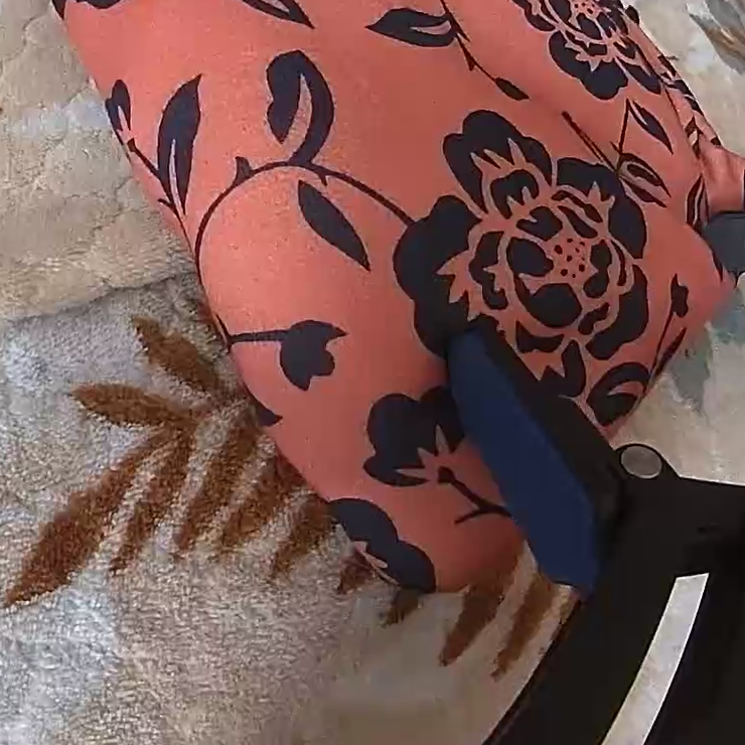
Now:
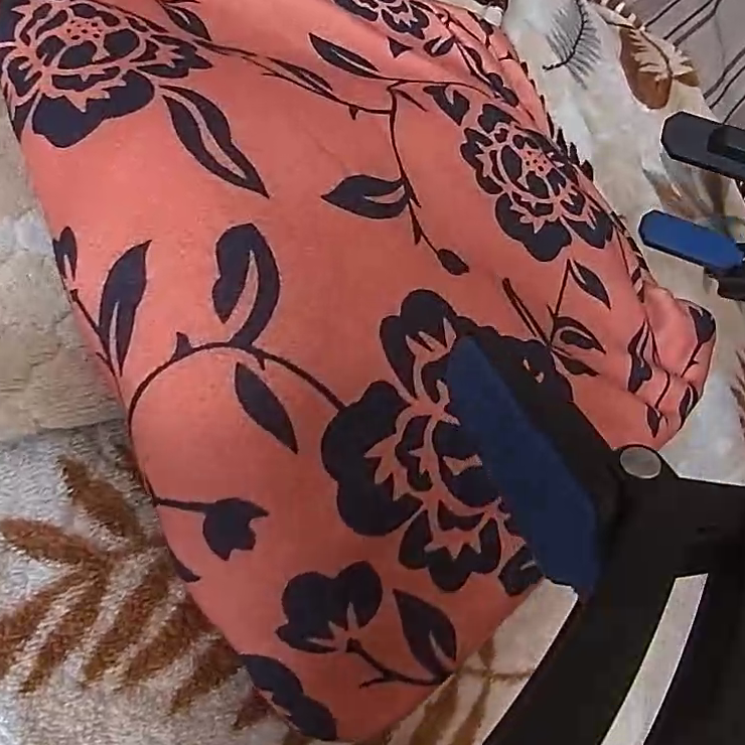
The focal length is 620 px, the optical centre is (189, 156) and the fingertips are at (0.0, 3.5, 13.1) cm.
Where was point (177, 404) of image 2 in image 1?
[242, 230]
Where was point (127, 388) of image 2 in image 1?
[191, 223]
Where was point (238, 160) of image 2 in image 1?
out of view
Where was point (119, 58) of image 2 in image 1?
out of view
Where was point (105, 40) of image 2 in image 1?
out of view
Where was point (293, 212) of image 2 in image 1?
[340, 41]
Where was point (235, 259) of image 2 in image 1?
[286, 83]
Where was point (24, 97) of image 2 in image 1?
out of view
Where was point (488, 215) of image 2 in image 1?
[542, 51]
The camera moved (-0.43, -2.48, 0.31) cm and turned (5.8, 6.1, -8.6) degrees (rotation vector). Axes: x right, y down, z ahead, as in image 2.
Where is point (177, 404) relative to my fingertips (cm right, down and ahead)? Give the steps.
Same point in image 1: (242, 230)
Lens distortion: too large to triangulate
Depth by eye ≈ 12.2 cm
Right of the camera ≈ -0.3 cm
Down from the camera ≈ 5.2 cm
From the fingertips = (right, down, depth) − fingertips = (-0.3, 5.2, 12.2) − (0.0, 3.5, 13.1) = (-0.3, 1.7, -0.9) cm
Would closing now pinch that exact spot? maybe
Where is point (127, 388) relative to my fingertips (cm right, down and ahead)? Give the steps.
Same point in image 1: (191, 223)
Lens distortion: too large to triangulate
Depth by eye ≈ 13.0 cm
Right of the camera ≈ -1.4 cm
Down from the camera ≈ 5.1 cm
From the fingertips = (right, down, depth) − fingertips = (-1.4, 5.1, 13.0) − (0.0, 3.5, 13.1) = (-1.4, 1.6, -0.1) cm
Would closing now pinch that exact spot? maybe
